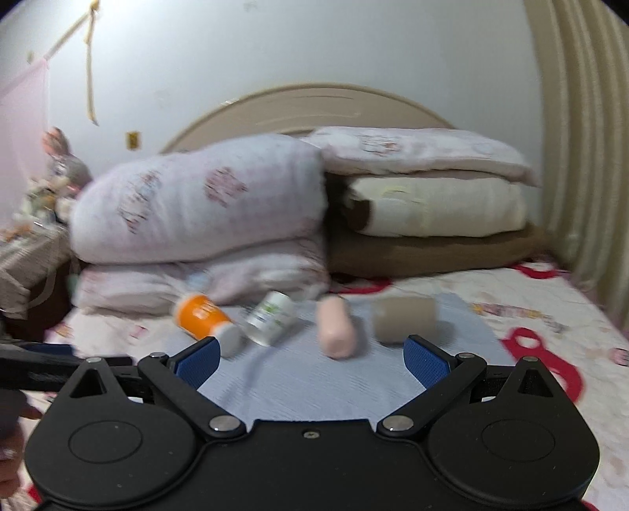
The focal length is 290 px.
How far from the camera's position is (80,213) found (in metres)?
0.527

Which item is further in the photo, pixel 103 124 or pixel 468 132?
pixel 103 124

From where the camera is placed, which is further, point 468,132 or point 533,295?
point 468,132

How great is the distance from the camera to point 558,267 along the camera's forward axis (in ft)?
2.135

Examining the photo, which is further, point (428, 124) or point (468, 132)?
point (428, 124)

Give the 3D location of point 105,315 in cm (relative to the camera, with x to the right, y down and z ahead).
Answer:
(-51.6, 10.8, 60.9)

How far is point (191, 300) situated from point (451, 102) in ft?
3.739

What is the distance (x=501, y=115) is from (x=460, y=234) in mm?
760

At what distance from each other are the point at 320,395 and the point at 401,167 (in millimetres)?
521

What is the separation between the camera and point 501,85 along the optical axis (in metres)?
0.850

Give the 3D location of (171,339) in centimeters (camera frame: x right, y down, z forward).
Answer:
(-27.7, 13.4, 53.1)

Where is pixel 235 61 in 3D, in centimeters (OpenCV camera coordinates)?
(-29.1, -83.5, 91.0)

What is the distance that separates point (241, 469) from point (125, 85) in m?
1.519

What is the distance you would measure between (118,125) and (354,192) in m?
1.181

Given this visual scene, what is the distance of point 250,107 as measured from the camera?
92.9 centimetres

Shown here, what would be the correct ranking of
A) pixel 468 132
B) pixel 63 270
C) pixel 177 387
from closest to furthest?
pixel 177 387 < pixel 468 132 < pixel 63 270

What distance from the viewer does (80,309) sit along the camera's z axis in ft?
2.093

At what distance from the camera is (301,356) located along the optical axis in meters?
0.468

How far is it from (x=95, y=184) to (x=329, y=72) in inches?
34.84

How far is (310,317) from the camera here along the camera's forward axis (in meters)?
0.563

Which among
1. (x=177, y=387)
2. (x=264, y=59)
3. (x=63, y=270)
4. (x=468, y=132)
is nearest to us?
(x=177, y=387)

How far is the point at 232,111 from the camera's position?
3.068 ft

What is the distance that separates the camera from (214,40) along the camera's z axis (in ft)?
2.845
